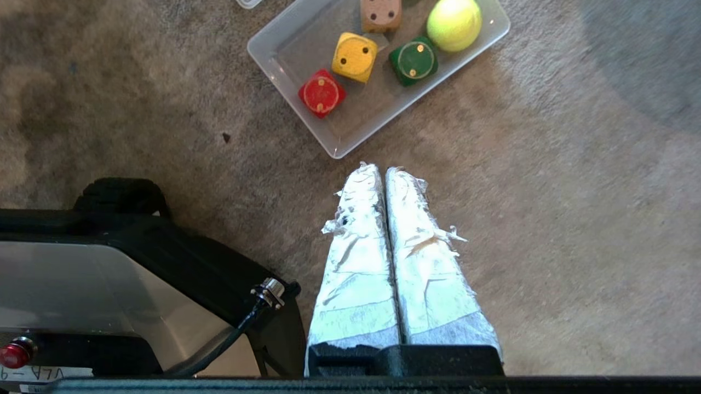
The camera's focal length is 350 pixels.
Input: From this photo, how wide is the red die?
Output: Just about 2.0 inches.
Input: What's the z-distance of the box from the camera?
Output: Around 18.6 inches.
